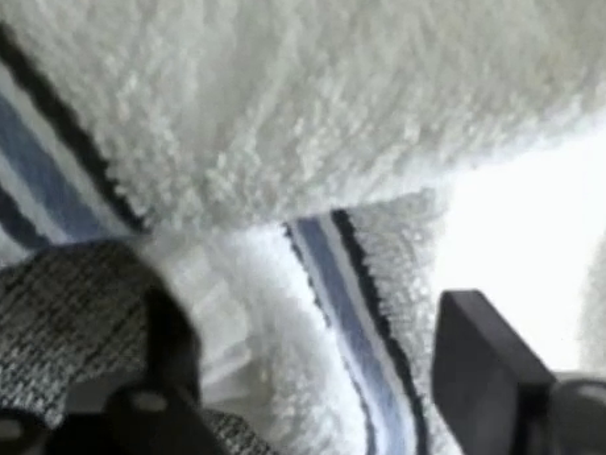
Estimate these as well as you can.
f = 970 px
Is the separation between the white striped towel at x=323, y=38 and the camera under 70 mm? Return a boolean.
false
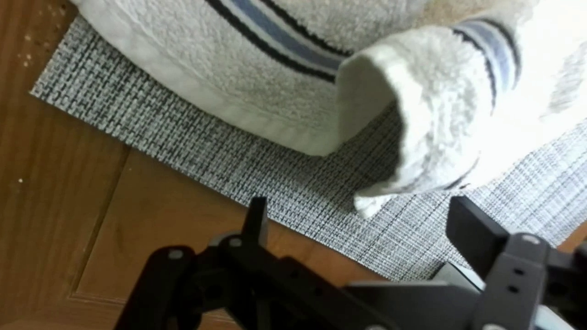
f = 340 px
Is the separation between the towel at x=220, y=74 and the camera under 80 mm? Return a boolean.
false
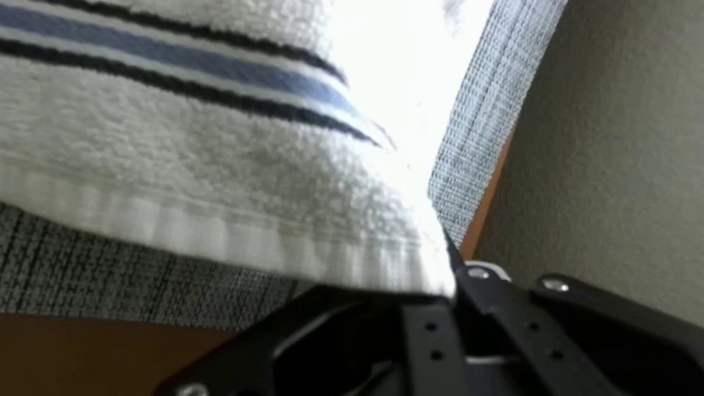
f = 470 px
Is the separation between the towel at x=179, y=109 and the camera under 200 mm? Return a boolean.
true
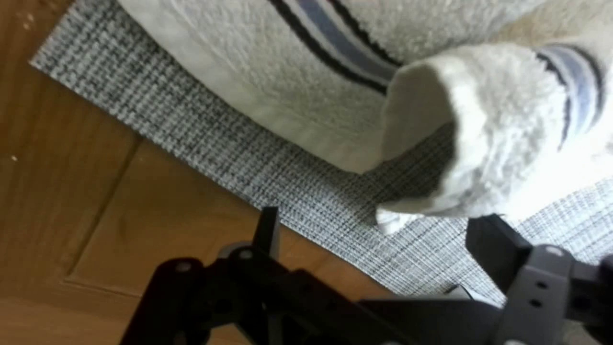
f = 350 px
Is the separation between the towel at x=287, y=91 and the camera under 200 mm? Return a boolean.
true
